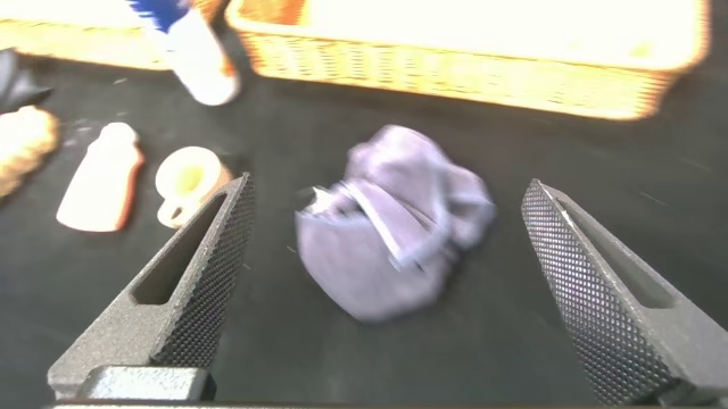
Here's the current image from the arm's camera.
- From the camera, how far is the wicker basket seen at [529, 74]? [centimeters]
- Estimated at 30.7 centimeters.
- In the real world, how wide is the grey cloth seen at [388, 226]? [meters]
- It measures about 0.137 meters.
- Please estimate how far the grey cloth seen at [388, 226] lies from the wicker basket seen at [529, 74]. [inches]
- They're about 7.2 inches apart.
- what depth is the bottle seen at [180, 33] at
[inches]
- Around 12.8 inches.
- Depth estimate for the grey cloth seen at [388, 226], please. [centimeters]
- About 25.6 centimeters from the camera.
